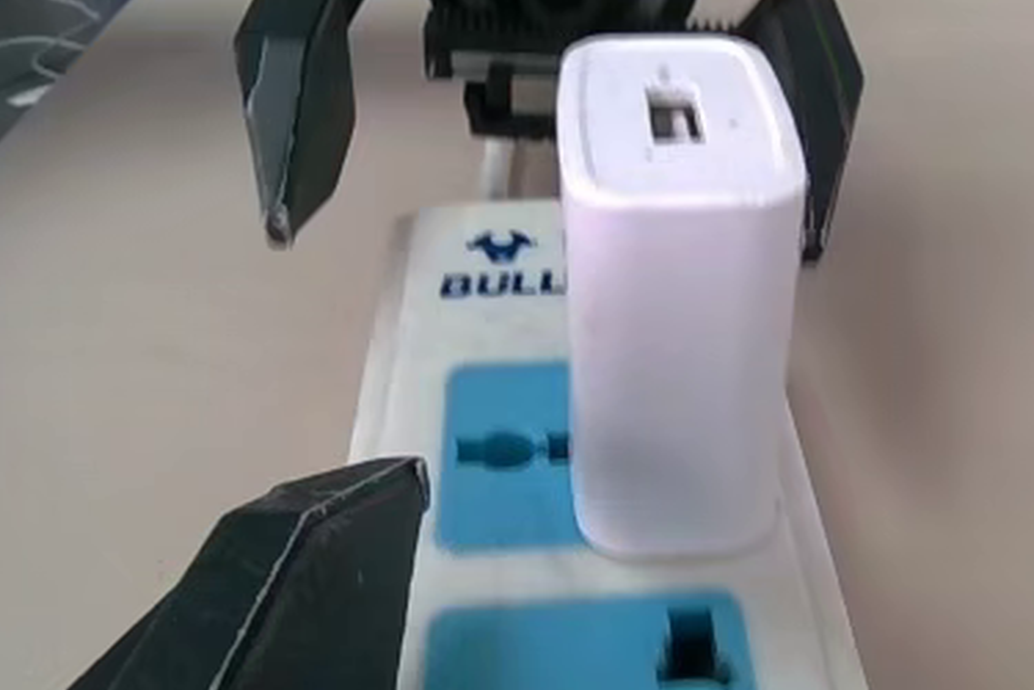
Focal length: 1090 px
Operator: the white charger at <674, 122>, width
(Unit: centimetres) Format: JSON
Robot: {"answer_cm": 2.3}
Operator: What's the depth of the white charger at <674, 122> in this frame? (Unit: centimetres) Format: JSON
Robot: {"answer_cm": 11.7}
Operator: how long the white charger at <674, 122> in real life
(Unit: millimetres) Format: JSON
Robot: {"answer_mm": 62}
